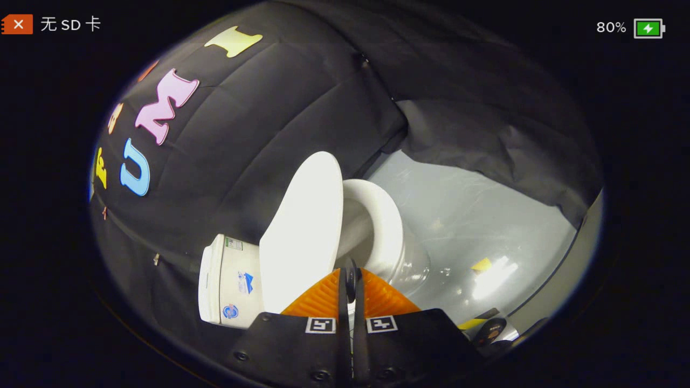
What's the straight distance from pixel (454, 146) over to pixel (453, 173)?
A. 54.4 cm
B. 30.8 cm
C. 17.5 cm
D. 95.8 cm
C.
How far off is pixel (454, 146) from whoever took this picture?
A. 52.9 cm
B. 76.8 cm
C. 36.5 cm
B.
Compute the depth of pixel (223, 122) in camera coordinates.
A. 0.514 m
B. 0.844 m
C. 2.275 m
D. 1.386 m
A.
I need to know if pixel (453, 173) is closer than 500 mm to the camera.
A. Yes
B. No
B.
